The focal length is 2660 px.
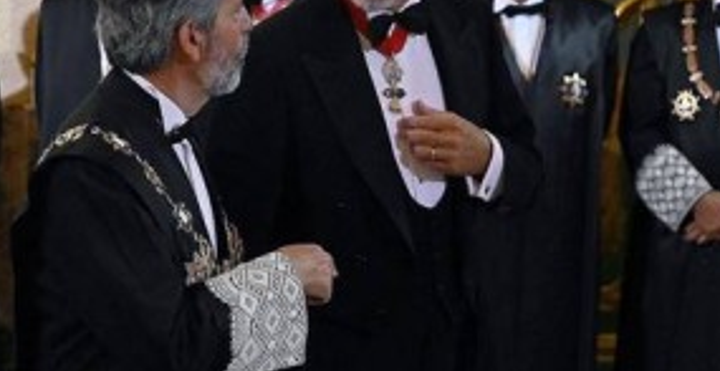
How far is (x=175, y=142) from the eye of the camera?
4.17m

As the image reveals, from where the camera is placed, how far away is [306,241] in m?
4.79

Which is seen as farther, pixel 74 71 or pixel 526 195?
pixel 74 71

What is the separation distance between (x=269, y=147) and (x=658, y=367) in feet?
9.36

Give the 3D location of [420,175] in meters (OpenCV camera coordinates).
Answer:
(0.11, -0.02, 4.82)

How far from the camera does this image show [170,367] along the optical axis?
13.0 feet

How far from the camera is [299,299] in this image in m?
4.17

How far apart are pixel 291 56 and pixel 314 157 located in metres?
0.19

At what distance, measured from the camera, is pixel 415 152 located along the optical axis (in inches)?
181

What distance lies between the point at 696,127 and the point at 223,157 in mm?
2817

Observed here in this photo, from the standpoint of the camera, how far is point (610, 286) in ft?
28.3

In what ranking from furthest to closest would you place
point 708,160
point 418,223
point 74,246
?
point 708,160 → point 418,223 → point 74,246

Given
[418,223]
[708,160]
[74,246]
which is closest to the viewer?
[74,246]

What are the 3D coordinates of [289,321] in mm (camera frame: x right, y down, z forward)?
(-110, 213, 4152)

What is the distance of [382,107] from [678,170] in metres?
2.45

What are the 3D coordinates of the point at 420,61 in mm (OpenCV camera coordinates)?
(114, -232, 4996)

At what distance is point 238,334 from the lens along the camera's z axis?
407 centimetres

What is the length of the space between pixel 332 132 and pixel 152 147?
2.38 feet

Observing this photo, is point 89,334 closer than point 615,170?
Yes

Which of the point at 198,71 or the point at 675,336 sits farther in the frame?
the point at 675,336

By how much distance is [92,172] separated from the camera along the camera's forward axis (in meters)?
4.02

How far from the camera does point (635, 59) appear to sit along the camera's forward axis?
24.2ft

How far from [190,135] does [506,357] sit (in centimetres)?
323
